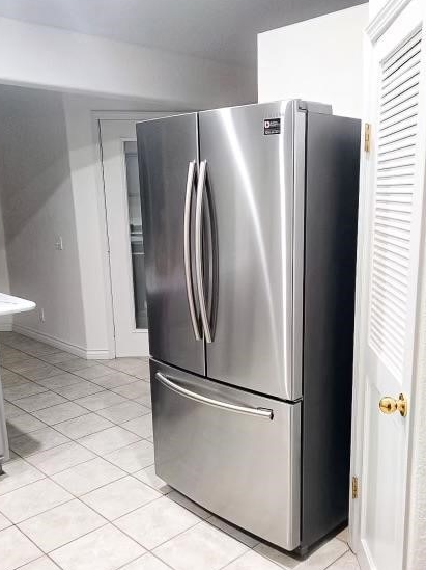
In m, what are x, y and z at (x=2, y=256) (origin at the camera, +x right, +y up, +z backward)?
(-2.24, 0.29, -6.06)

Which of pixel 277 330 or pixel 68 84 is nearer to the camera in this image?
pixel 277 330

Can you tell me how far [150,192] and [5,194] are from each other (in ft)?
12.7

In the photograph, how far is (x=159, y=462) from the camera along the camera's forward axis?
8.98ft

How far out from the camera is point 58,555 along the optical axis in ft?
7.51

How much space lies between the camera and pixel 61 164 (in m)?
4.91

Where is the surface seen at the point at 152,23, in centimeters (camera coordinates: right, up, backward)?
(-36, 158, -353)

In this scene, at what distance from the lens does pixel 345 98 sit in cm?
244

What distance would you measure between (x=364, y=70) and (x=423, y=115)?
69 centimetres

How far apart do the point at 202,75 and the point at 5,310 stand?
8.60ft

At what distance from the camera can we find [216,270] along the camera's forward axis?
221 cm

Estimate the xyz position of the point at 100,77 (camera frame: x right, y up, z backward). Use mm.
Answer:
(-735, 1351, -3789)

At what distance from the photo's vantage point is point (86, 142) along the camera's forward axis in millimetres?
4764

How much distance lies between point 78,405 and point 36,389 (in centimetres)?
54

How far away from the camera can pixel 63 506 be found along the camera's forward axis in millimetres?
2679

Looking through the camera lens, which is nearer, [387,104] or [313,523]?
[387,104]

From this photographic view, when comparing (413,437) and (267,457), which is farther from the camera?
(267,457)

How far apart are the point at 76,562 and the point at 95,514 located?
356 mm

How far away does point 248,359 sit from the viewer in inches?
84.7

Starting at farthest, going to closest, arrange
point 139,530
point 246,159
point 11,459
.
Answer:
point 11,459 → point 139,530 → point 246,159

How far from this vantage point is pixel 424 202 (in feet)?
4.40

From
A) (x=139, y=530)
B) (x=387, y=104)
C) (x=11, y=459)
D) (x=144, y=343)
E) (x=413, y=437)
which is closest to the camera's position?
(x=413, y=437)

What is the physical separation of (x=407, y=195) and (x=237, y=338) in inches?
35.6
